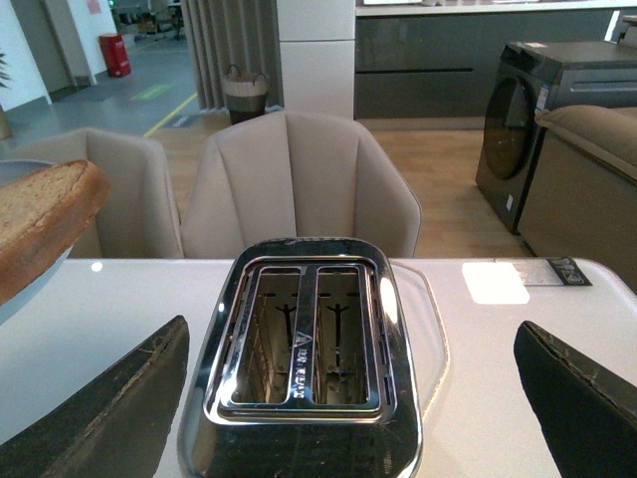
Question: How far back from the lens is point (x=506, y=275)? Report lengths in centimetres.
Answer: About 66 cm from the camera.

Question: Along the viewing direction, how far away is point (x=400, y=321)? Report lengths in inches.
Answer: I'd estimate 12 in.

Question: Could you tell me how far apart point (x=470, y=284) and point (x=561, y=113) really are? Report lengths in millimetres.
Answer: Close to 1363 mm.

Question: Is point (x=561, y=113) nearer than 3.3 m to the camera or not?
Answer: Yes.

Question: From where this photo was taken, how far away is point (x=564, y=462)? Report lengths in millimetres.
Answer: Its depth is about 83 mm.

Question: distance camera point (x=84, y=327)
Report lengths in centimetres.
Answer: 58 cm, roughly.

